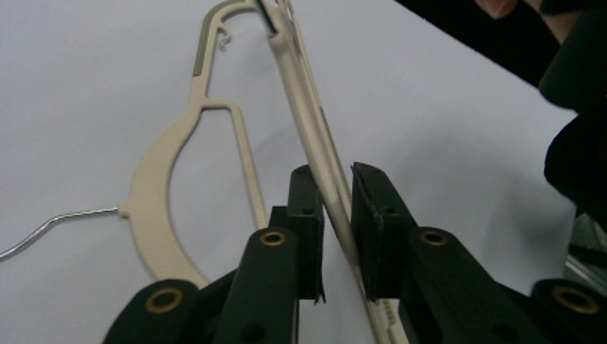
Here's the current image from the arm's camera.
Estimate, in the real 3D scene, the distance from point (411, 151) to point (334, 139). Round it.
6 centimeters
Please tell me the depth of point (218, 125) as seen from the camera. Round it.
21 centimeters
Which is closest to the camera between point (46, 72) and point (410, 227)?
point (410, 227)
